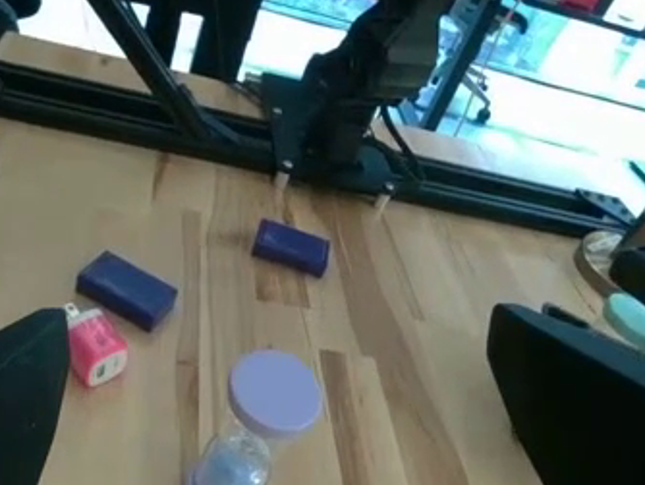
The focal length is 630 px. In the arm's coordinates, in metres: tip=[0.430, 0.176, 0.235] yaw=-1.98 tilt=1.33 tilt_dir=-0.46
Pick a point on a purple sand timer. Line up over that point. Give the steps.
Purple sand timer: pixel (273, 387)
Spot straight below the gripper: below the picture
Offset right in the picture ≈ 0.038 m
Offset up in the picture ≈ 0.113 m
Picture right, in the arm's axes = (cos(yaw), sin(yaw)) = (cos(-1.98), sin(-1.98)) = (-0.398, -0.917)
Picture up, in the arm's axes = (-sin(yaw), cos(yaw)) = (0.917, -0.398)
Move = offset right × picture right + offset up × picture up = 0.038 × (-0.398, -0.917) + 0.113 × (0.917, -0.398) = (0.088, -0.080) m
Goal = tip + move = (0.430, 0.176) + (0.088, -0.080) = (0.518, 0.096) m
Length of the move = √(0.088² + (-0.080)²) = 0.119 m
Lined up before moving (within 0.02 m)? 0.119 ≥ 0.02, so no
